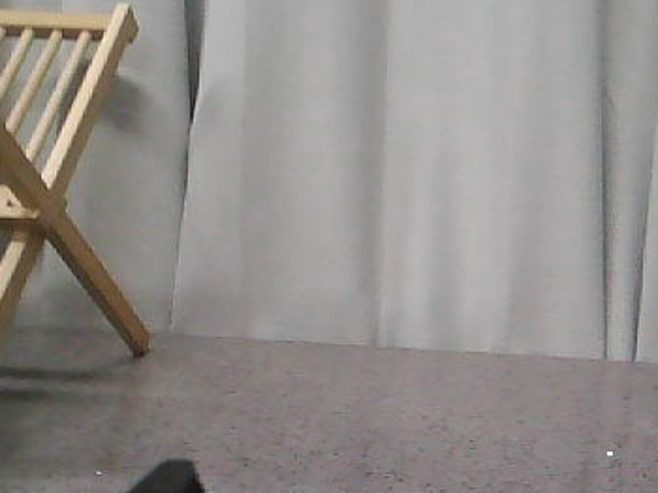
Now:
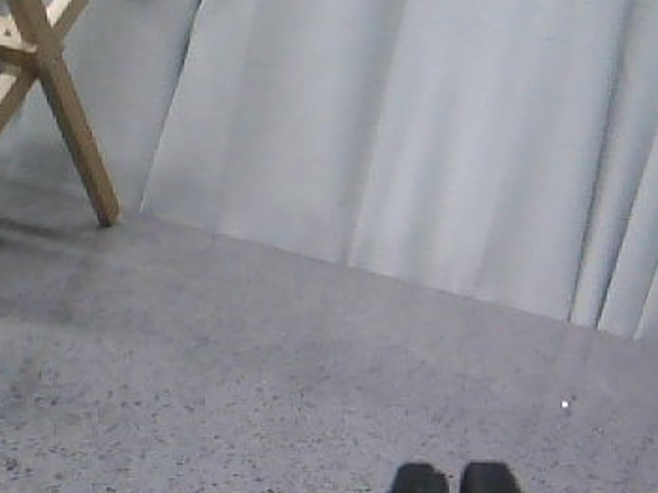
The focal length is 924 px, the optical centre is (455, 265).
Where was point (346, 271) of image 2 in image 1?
[378, 352]
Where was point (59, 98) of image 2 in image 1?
[70, 252]
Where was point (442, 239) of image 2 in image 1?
[466, 301]
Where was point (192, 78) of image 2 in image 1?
[196, 196]
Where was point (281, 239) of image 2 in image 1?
[310, 332]
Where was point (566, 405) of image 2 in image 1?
[612, 454]
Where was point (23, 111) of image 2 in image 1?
[42, 265]
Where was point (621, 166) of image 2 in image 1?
[626, 196]
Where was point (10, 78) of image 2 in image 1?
[19, 244]
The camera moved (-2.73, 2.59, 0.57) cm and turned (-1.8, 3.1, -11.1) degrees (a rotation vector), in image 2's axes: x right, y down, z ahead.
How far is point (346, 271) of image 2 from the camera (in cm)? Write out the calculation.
Same point in image 1: (378, 352)
Lens distortion: small
Corrected for the turn = (378, 352) rotated by (1.8, -3.1, 11.1) degrees = (315, 302)
Parallax in x = 315 − 346 = -31 px
Pixels from centre = 315 − 455 = -140 px
Depth = (focal length × move right − pixels from centre × move ahead) ÷ parallax = (924 × (-2.73) − (-140) × 0.57) ÷ (-31) = (-2522.52 − (-79.8)) ÷ (-31) = -2442.72 ÷ (-31) = 78.8 cm
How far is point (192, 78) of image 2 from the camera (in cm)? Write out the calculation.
Same point in image 1: (196, 196)
Lens distortion: small
Corrected for the turn = (196, 196) rotated by (1.8, -3.1, 11.1) degrees = (162, 111)
Parallax in y = 111 − 78 = 33 px
Pixels from centre = 111 − 265 = -154 px
Depth = (focal length × move down − pixels from centre × move ahead) ÷ parallax = (924 × 2.59 − (-154) × 0.57) ÷ 33 = (2393.16 − (-87.78)) ÷ 33 = 2480.94 ÷ 33 = 75.2 cm
